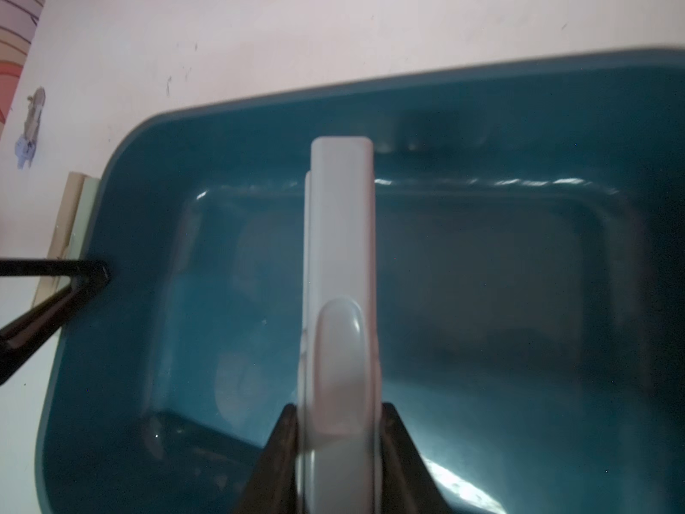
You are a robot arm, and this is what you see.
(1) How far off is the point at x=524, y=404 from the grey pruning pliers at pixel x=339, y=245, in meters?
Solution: Roughly 0.152 meters.
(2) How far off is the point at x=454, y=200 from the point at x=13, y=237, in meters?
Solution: Roughly 0.497 meters.
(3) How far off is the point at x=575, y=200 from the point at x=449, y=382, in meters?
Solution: Roughly 0.126 meters.
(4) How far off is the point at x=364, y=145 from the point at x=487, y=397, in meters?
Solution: Roughly 0.155 meters.
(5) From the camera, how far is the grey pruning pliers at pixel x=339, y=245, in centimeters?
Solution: Roughly 8.9 centimeters.
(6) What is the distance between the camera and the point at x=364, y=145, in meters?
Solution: Roughly 0.095 meters.
